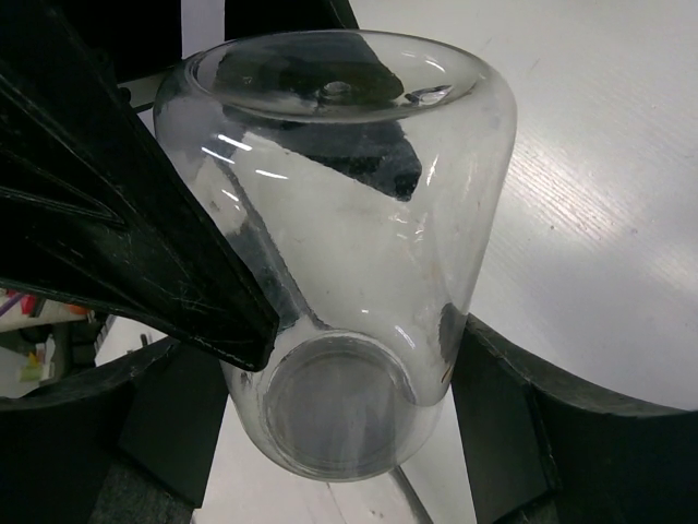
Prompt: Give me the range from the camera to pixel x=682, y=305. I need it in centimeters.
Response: 31.2 centimeters.

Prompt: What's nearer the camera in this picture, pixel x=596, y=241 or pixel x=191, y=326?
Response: Pixel x=191, y=326.

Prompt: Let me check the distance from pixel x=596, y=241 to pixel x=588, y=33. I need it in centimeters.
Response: 19.0 centimeters.

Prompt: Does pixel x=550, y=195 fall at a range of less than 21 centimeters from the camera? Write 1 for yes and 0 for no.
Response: 0

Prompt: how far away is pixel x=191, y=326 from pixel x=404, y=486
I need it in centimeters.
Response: 43.3 centimeters.

